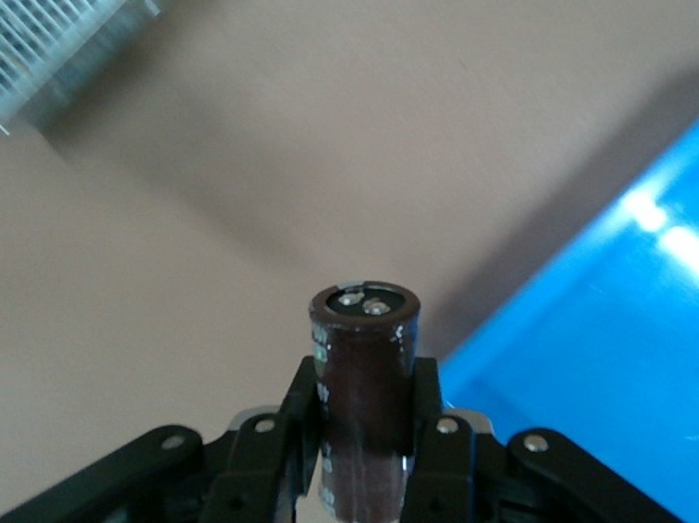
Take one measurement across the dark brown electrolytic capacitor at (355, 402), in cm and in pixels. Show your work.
Actual span ~ 2.4 cm
Edge pixels: (321, 402), (410, 402)
Apparent span = 410 - 321 = 89 px
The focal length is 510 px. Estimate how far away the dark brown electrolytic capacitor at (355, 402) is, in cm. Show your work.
Distance from the camera = focal length * actual span / apparent span = 510 * 2.4 / 89 = 13.8 cm
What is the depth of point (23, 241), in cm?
27.2
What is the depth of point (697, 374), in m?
0.290
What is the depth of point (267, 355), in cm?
29.0
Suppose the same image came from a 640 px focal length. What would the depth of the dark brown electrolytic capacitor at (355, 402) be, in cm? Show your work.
Distance from the camera = focal length * actual span / apparent span = 640 * 2.4 / 89 = 17.3 cm
